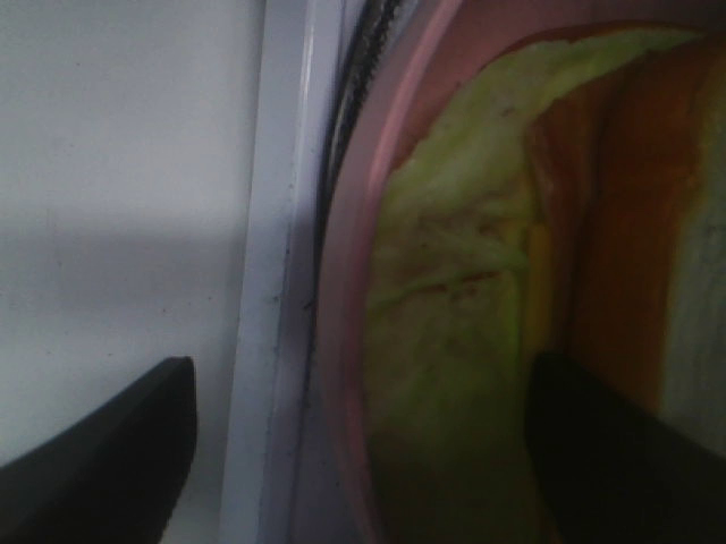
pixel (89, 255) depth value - 0.16 m
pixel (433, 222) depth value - 0.12 m
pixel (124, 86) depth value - 0.15 m
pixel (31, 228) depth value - 0.15 m
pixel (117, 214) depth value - 0.16 m
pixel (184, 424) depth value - 0.11 m
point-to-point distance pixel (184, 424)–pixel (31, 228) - 0.08 m
